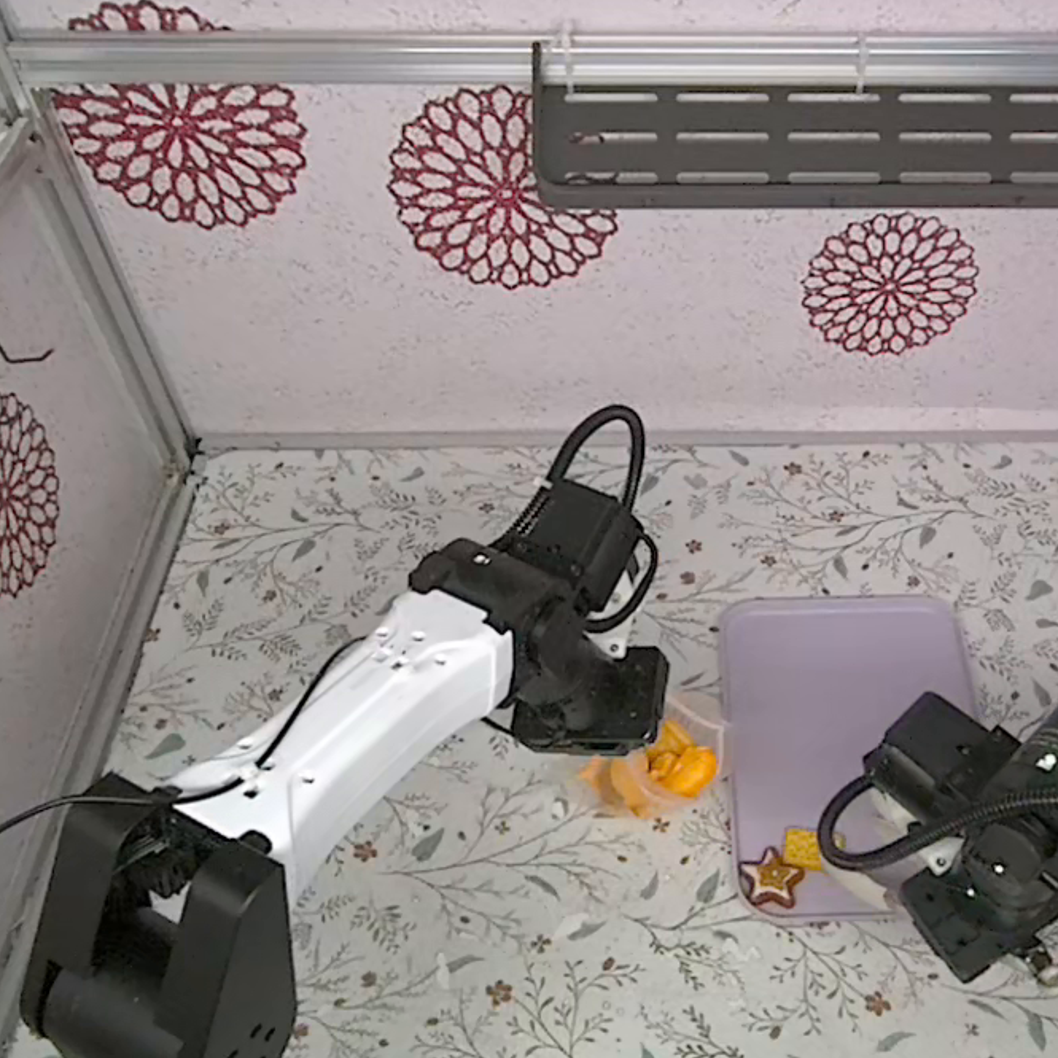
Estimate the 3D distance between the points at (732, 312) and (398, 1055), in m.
0.729
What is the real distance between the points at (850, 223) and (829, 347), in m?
0.146
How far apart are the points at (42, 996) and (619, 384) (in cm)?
86.2
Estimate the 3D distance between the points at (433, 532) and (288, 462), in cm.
19.1
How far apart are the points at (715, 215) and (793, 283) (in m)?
0.107
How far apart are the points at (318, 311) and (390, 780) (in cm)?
71.6
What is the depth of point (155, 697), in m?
1.044
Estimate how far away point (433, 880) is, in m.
0.935
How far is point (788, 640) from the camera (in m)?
1.072
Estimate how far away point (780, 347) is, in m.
1.197
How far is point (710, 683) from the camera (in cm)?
105.4
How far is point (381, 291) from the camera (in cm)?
114.0
